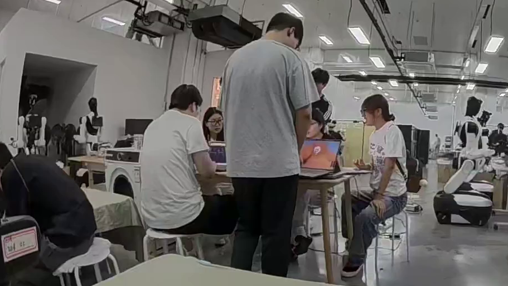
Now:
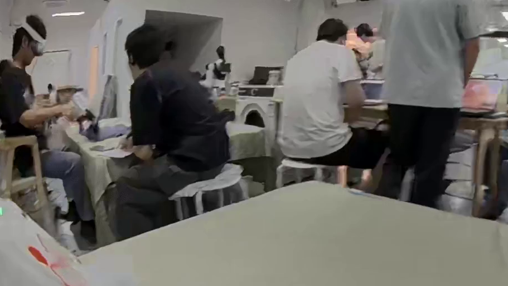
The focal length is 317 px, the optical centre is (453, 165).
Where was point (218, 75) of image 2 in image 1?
[90, 130]
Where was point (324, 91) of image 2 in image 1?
[176, 163]
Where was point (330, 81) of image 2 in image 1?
[180, 152]
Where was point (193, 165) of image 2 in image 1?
[67, 241]
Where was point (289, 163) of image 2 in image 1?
[153, 233]
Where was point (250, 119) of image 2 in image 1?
[118, 184]
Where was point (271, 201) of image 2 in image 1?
[134, 277]
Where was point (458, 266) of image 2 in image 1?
out of view
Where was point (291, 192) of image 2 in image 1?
[151, 267]
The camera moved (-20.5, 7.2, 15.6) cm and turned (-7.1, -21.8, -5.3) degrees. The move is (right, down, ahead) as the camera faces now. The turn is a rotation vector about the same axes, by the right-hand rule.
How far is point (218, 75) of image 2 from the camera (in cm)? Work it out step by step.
Same point in image 1: (90, 130)
Lens distortion: too large to triangulate
Estimated depth ~ 450.0 cm
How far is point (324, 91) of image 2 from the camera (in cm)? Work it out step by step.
Same point in image 1: (176, 163)
Lens distortion: too large to triangulate
Estimated depth ~ 150.5 cm
